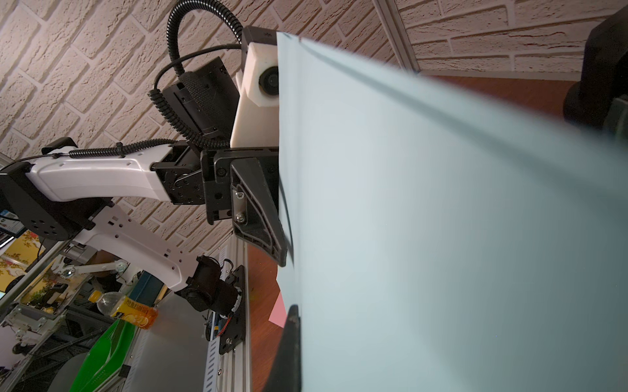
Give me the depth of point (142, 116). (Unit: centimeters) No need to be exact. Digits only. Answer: 60
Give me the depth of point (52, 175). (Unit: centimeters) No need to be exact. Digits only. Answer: 29
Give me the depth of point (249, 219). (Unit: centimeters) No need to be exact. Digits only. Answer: 16
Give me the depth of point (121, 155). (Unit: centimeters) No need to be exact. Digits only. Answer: 28
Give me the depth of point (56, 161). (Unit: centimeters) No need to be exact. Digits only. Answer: 30
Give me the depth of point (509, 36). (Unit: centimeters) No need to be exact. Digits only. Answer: 42
